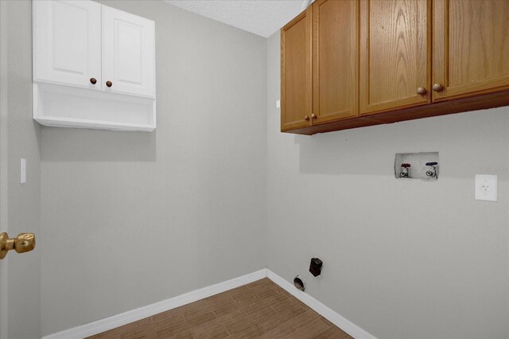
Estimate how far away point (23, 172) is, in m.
1.345
